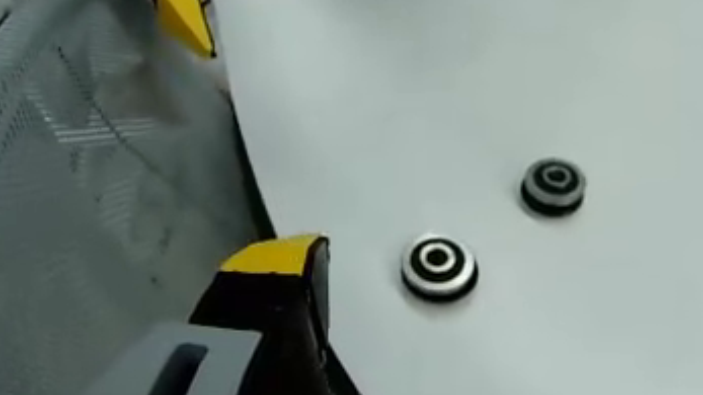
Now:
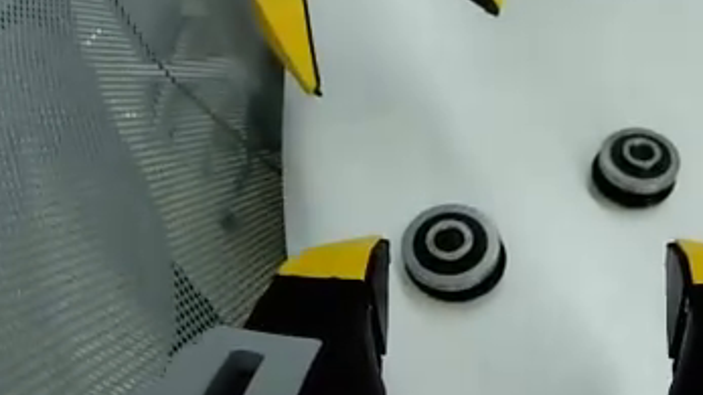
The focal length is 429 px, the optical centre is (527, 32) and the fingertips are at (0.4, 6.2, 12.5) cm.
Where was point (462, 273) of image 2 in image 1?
[449, 281]
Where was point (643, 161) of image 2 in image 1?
[559, 182]
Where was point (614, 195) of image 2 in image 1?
[540, 208]
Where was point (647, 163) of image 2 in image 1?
[562, 183]
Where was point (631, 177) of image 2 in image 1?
[551, 194]
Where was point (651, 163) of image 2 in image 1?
[564, 183]
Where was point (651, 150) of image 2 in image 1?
[563, 174]
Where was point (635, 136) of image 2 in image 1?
[550, 165]
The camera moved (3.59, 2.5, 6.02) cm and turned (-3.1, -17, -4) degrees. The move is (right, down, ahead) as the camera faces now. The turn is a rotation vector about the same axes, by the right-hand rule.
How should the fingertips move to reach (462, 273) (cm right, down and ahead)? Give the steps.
In image 1: (449, 281)
Lens distortion: too large to triangulate
Depth by eye: about 14.4 cm
Right of the camera: about -2.5 cm
Down from the camera: about 9.2 cm
From the fingertips = (right, down, depth) - fingertips = (-2.5, 9.2, 14.4) - (0.4, 6.2, 12.5) = (-2.9, 3.0, 1.9) cm
If I closed now, would that point be between the fingertips? no
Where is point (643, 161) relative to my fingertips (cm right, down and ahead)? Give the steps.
In image 1: (559, 182)
Lens distortion: too large to triangulate
Depth by eye: about 20.0 cm
Right of the camera: about 5.7 cm
Down from the camera: about 6.4 cm
From the fingertips = (right, down, depth) - fingertips = (5.7, 6.4, 20.0) - (0.4, 6.2, 12.5) = (5.3, 0.2, 7.5) cm
If I closed now, would that point be between the fingertips? no
